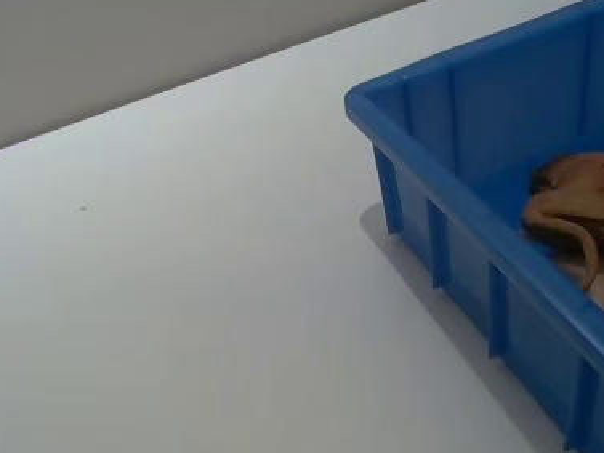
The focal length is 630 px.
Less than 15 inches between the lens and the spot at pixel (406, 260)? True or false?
true
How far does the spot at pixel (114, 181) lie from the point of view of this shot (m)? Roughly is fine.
0.40
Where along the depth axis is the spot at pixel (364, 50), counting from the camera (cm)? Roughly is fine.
49
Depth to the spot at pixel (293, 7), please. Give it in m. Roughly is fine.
0.52
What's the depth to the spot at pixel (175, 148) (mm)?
423
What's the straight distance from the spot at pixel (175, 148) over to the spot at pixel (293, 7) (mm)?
174
